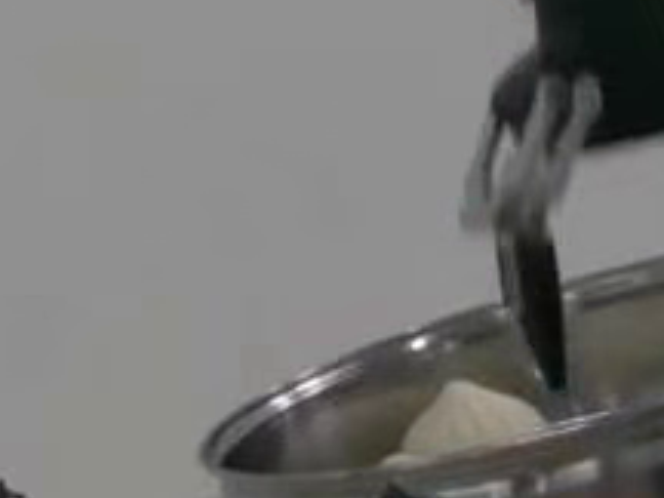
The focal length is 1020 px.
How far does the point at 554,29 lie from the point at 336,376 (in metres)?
0.221

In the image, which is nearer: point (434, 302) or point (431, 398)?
point (431, 398)

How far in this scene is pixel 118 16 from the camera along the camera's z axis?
0.716 meters

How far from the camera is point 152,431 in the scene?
709mm

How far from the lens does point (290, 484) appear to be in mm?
353

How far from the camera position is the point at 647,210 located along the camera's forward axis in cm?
84.5

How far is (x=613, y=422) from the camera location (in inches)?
12.23

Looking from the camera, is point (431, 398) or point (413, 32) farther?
point (413, 32)

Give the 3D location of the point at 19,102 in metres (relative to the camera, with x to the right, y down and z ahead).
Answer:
(-0.219, -0.103, 0.689)

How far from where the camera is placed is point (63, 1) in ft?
2.305

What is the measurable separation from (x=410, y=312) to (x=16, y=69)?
337 mm

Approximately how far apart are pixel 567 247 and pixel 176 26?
1.120ft

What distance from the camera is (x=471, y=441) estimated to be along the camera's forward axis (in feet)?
1.599

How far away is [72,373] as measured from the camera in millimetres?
693

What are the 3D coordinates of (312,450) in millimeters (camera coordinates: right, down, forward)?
(-11, 99, 502)

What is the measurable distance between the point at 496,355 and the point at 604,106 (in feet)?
0.696

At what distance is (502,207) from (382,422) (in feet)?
0.620

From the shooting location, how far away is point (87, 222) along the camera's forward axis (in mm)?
701

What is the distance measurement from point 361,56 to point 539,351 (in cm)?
41.7

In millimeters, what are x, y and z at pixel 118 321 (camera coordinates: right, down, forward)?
(-152, 51, 705)
